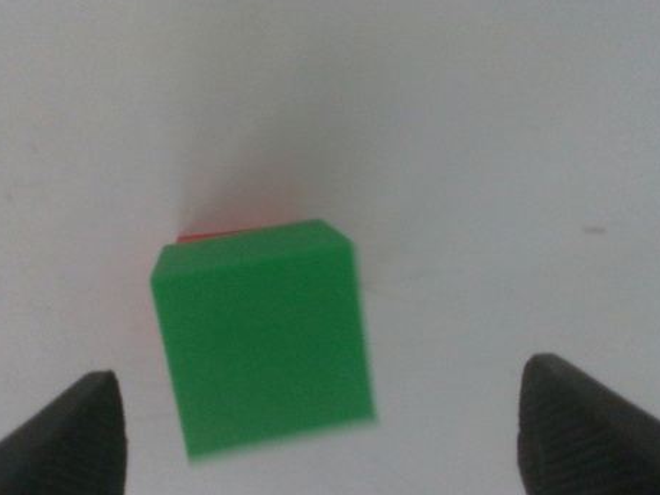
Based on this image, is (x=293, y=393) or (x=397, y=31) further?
(x=397, y=31)

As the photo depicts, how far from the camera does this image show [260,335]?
15.0 centimetres

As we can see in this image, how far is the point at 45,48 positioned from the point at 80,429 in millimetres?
171

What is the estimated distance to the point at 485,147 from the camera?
0.26 m

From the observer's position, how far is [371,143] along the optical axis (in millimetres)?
249

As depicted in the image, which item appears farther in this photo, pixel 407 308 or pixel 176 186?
pixel 407 308

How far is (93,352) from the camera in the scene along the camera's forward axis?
0.24m

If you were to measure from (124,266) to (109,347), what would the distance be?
0.104 feet

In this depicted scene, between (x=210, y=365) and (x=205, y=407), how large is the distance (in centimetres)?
1.0

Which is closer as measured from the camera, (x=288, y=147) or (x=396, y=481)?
(x=288, y=147)

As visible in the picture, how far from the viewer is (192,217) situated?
242mm

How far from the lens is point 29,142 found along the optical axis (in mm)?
229

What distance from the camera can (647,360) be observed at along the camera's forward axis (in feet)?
0.92

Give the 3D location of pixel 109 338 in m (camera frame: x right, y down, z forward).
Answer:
(-0.083, 0.034, 0.244)

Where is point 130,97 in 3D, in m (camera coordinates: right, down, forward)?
(-0.071, -0.053, 0.232)

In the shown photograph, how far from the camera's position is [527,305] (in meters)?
0.27

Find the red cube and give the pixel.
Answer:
[207,235]

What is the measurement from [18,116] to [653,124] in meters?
0.24

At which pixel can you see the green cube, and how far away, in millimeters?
[262,335], 150 millimeters
